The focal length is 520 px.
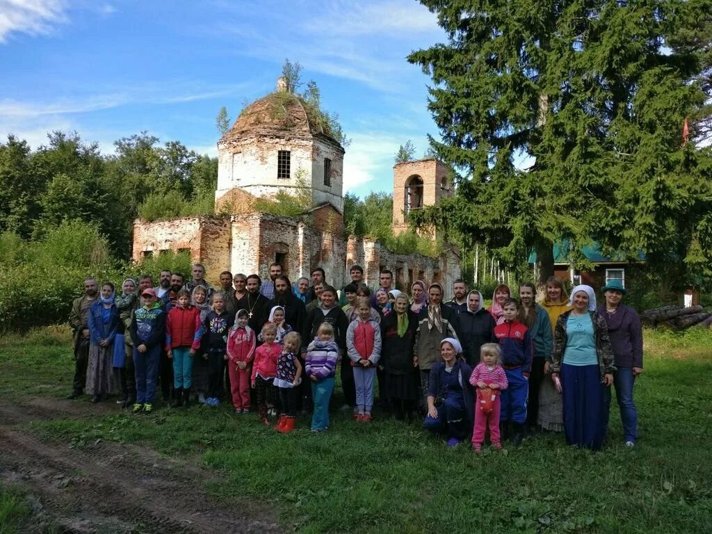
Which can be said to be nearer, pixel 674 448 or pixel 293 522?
pixel 293 522

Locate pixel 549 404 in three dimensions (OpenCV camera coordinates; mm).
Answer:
(2135, 1514, 5762)

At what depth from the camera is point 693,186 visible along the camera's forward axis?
12859 millimetres

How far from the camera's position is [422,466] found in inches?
188

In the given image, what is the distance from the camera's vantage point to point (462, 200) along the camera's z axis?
14461mm

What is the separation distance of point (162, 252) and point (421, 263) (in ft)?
53.8

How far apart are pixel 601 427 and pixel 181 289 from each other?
222 inches

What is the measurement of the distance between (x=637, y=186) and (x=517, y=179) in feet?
9.25

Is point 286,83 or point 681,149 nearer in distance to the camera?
point 681,149

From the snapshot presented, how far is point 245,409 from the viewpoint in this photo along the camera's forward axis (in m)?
6.80

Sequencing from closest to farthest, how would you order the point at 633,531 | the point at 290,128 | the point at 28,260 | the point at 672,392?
1. the point at 633,531
2. the point at 672,392
3. the point at 28,260
4. the point at 290,128

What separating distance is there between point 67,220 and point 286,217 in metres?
14.6

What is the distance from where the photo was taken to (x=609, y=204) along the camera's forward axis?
1372 centimetres

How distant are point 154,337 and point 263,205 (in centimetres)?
1715

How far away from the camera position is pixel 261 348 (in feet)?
21.4

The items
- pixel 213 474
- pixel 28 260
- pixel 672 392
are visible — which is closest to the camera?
pixel 213 474

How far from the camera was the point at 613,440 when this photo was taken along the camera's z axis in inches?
223

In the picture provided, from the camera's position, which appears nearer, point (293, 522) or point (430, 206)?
point (293, 522)

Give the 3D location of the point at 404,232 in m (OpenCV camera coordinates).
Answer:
(2.98, -2.12, 32.19)

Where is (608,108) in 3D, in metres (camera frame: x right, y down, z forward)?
(6.84, -4.30, 14.15)

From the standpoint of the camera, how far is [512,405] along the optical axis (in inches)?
219

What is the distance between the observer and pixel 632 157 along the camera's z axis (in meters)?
13.4

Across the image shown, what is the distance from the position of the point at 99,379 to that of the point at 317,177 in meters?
19.3
